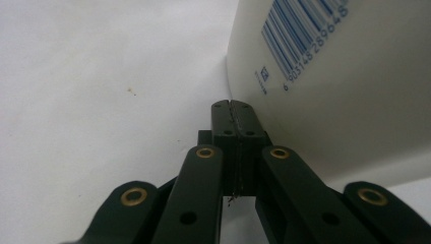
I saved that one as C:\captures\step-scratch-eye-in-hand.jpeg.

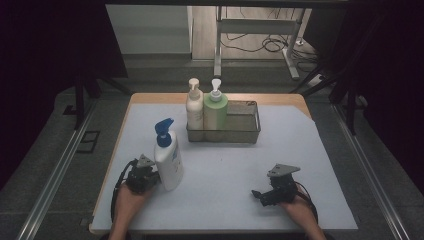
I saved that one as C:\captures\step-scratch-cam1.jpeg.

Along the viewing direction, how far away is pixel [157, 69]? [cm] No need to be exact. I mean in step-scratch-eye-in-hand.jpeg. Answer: 13 centimetres
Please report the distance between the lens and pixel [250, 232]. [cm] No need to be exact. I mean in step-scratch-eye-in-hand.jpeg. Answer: 10 centimetres
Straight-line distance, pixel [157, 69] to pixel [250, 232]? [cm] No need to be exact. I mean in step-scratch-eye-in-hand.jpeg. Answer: 10 centimetres
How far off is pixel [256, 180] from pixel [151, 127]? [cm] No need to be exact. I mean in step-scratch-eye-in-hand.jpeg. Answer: 6 centimetres
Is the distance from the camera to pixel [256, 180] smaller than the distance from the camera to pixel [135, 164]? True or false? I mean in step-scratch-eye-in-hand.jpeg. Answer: true
